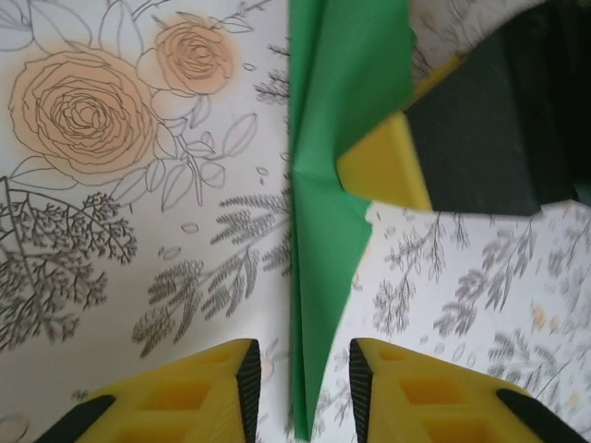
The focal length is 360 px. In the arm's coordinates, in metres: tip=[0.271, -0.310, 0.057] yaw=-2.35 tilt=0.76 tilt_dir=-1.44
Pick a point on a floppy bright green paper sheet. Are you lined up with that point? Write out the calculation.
Floppy bright green paper sheet: at (352, 46)
Going straight down, the gripper lands at: (247, 331)
Error right in the picture ≈ 0.039 m
Error up in the picture ≈ 0.111 m
Picture right, in the arm's axes = (cos(yaw), sin(yaw)) = (cos(-2.35), sin(-2.35)) = (-0.703, -0.711)
Picture up, in the arm's axes = (-sin(yaw), cos(yaw)) = (0.711, -0.703)
Move = error right × picture right + error up × picture up = 0.039 × (-0.703, -0.711) + 0.111 × (0.711, -0.703) = (0.052, -0.106) m
Goal = tip + move = (0.271, -0.310) + (0.052, -0.106) = (0.323, -0.416) m
Length of the move = √(0.052² + (-0.106)²) = 0.118 m
Lined up (within 0.02 m)? 0.118 ≥ 0.02, so no
